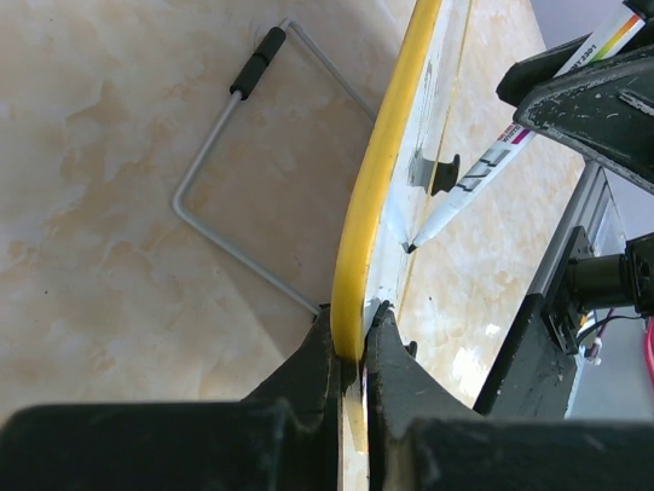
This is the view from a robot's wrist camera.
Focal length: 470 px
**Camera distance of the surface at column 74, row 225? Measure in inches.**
about 7.6in

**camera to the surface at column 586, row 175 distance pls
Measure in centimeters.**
about 71.3cm

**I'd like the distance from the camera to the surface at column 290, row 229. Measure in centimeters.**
about 27.0cm

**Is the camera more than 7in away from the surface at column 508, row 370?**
yep

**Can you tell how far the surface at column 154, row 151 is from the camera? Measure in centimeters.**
about 22.1cm

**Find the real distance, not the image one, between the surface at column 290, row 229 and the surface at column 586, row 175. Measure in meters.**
about 0.621m

